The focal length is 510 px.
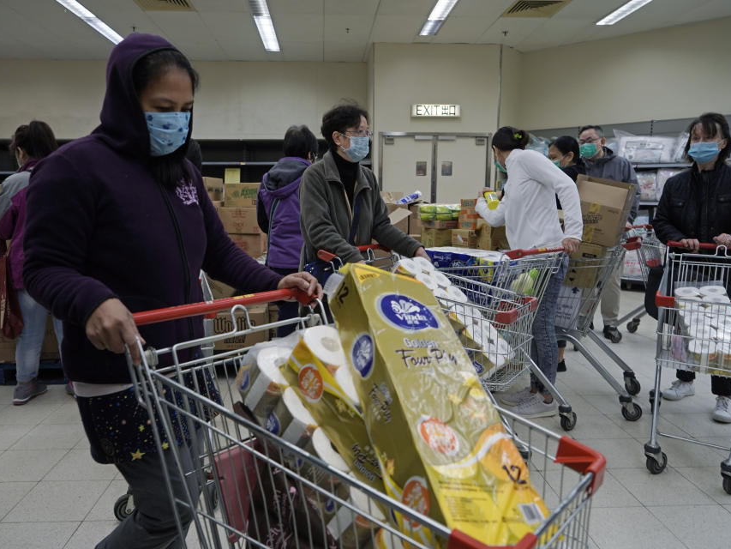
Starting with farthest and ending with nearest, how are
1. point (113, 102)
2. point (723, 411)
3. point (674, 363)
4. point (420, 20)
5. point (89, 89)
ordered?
point (89, 89)
point (420, 20)
point (723, 411)
point (674, 363)
point (113, 102)

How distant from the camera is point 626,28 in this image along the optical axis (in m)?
8.05

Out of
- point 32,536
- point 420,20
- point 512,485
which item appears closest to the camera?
point 512,485

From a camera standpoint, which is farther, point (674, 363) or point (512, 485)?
point (674, 363)

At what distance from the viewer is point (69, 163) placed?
3.52ft

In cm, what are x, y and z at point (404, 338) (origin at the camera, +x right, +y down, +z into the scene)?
(7, 11, 90)

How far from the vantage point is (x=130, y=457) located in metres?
1.17

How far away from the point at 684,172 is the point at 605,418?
1.67 metres

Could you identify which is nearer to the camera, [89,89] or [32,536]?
[32,536]

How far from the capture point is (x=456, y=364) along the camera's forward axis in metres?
0.93

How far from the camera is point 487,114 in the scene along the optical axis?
8.80 meters

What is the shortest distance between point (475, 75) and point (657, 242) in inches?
216

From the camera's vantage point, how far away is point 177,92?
3.87 ft

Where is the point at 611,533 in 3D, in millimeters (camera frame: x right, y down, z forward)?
(989, 1044, 2068)

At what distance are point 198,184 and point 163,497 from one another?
0.81 metres

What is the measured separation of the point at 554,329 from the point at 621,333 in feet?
8.11

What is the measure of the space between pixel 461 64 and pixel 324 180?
23.4 ft

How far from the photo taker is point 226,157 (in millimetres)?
9674

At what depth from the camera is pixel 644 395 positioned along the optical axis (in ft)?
11.6

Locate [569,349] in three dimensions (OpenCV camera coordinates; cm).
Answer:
(184, 68, 462)

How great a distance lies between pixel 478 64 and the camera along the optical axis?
8695 mm

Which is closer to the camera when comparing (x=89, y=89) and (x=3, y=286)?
(x=3, y=286)

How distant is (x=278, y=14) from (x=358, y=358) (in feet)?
23.9
